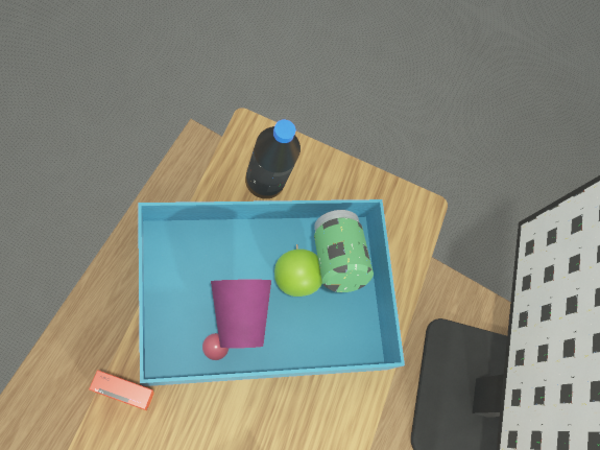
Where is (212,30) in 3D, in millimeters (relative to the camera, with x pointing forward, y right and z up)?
(1921, -279, 616)

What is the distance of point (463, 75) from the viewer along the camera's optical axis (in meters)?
2.065

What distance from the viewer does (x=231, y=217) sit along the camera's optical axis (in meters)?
0.977

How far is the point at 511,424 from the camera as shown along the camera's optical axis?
825 mm

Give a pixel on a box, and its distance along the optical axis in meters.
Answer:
[121, 391], 0.792 meters

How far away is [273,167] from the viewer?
891mm

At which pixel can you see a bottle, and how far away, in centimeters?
(272,160), 88.2 centimeters

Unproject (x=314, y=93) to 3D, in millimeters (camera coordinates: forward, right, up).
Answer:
(1925, 46, 416)

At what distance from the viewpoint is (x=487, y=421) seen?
96.2 cm

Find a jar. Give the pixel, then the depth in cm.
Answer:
(342, 252), 87.0 cm

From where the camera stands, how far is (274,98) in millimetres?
1890

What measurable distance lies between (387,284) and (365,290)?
6.1cm

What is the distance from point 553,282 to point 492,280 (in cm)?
105.7

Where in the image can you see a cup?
[241, 311]

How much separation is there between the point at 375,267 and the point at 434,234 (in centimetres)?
13.5

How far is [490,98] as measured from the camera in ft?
6.751

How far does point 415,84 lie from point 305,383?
1.347 m

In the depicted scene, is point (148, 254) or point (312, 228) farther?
point (312, 228)

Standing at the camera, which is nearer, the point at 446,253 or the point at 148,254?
the point at 148,254

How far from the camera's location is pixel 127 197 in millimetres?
1695
